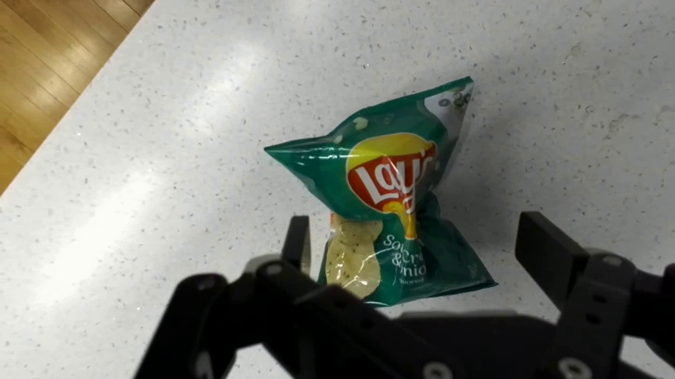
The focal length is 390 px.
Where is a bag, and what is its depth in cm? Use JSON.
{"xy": [399, 256], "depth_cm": 21.0}
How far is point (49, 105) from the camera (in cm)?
114.5
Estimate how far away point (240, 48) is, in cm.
26.7
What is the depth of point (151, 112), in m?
0.275
